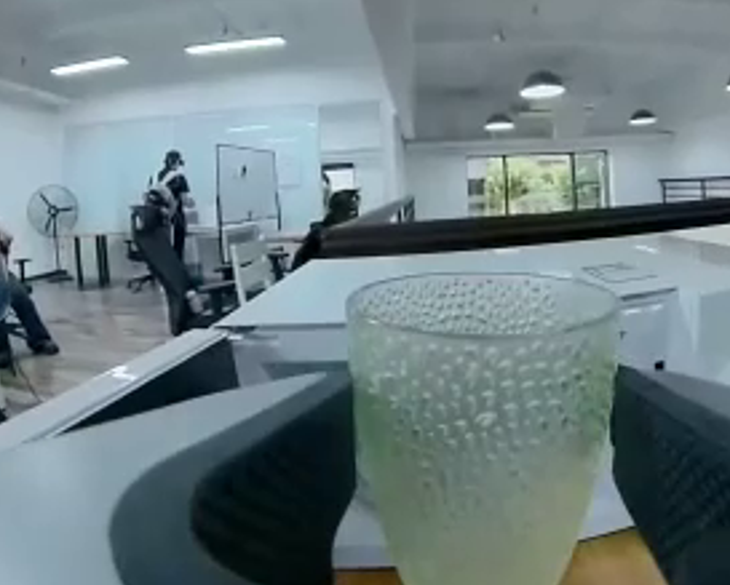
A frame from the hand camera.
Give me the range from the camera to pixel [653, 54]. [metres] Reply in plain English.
The distance between the camera and pixel [653, 54] comes out to 4.38 metres.
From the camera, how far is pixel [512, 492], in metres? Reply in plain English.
The distance between the lens and pixel [512, 492] is 0.09 metres.
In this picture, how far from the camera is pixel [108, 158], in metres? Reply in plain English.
The distance between the camera and pixel [108, 158] comes out to 5.29 metres.
